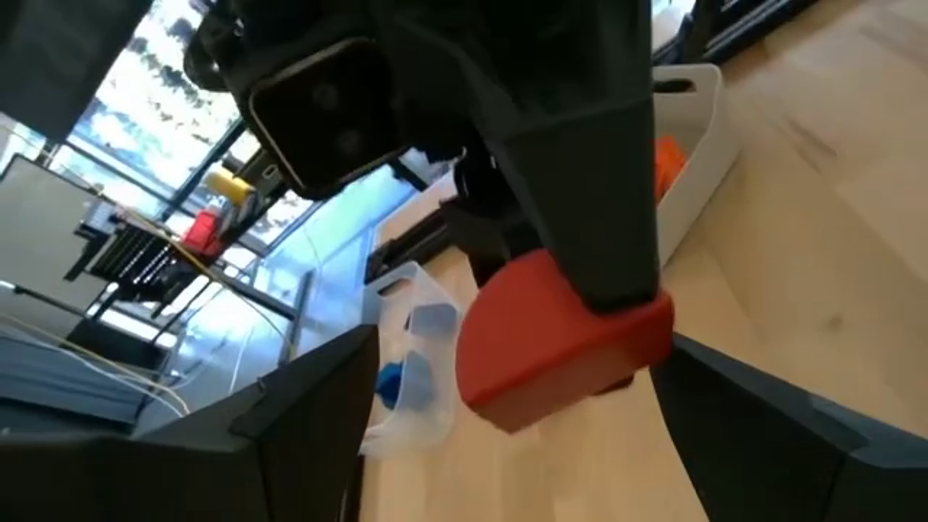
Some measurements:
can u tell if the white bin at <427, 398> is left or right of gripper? left
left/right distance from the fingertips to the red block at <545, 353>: 0.4 centimetres to the right
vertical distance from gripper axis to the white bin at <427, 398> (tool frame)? 23.5 centimetres down
